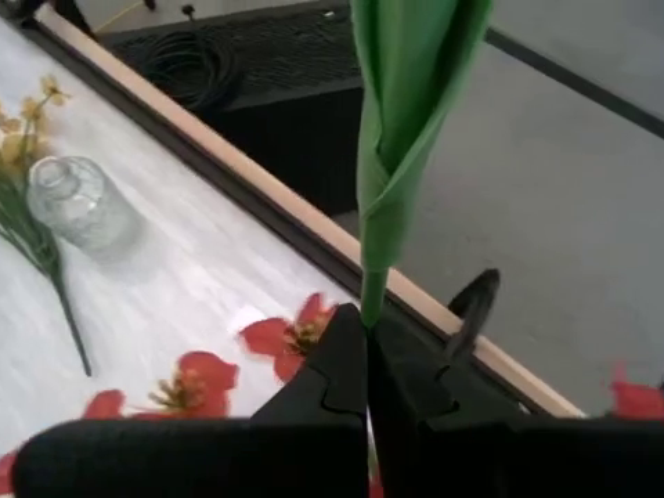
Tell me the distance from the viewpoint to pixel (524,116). 154.4cm
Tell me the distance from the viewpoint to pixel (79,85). 49.4cm
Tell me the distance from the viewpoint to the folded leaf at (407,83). 8.0cm
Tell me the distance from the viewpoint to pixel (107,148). 46.5cm
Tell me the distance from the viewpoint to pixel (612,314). 129.4cm
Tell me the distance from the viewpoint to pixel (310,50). 88.0cm
